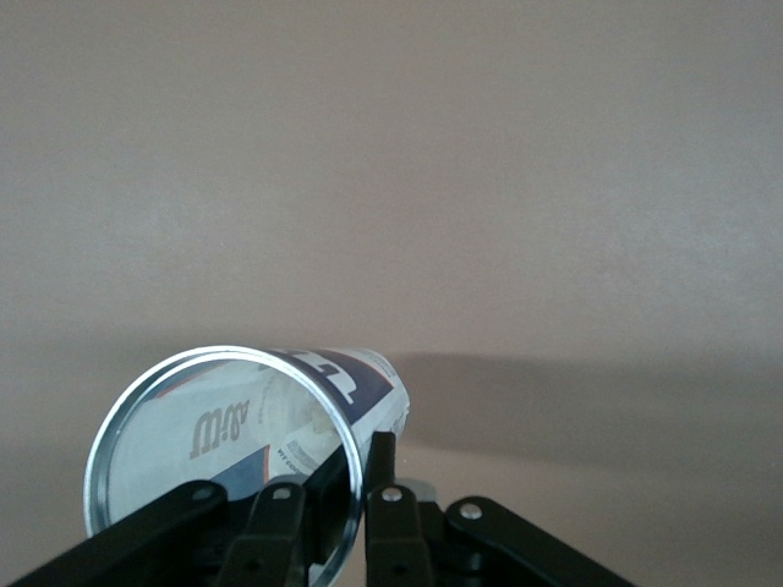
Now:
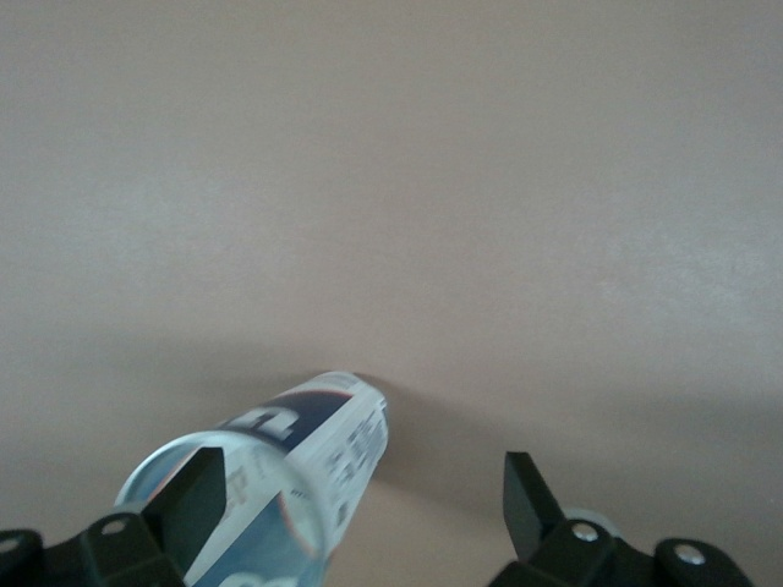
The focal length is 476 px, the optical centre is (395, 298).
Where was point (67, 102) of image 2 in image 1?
[75, 135]
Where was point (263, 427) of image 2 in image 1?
moved
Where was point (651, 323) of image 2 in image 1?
[652, 309]
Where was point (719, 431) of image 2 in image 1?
[721, 404]
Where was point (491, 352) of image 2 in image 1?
[504, 347]
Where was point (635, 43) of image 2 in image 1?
[622, 41]
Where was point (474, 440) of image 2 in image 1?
[493, 431]
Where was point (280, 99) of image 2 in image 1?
[283, 119]
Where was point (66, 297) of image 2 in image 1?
[93, 325]
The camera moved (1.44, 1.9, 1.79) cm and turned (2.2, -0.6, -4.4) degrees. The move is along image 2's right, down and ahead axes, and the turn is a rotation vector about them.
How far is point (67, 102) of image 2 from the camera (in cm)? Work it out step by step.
Same point in image 1: (75, 135)
Lens distortion: small
With the camera's turn undone = (75, 135) rotated by (-2.2, 0.6, 4.4) degrees = (99, 133)
Parallax in x = 99 - 67 = 32 px
Pixels from centre = 99 - 395 = -296 px
Depth = (focal length * move right - pixels from centre * move ahead) / parallax = (476 * 1.44 - (-296) * 1.79) / 32 = (685.44 - (-529.84)) / 32 = 1215.28 / 32 = 38.0 cm
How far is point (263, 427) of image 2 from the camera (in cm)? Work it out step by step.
Same point in image 1: it moved, so can't triangulate
Depth: about 20.2 cm
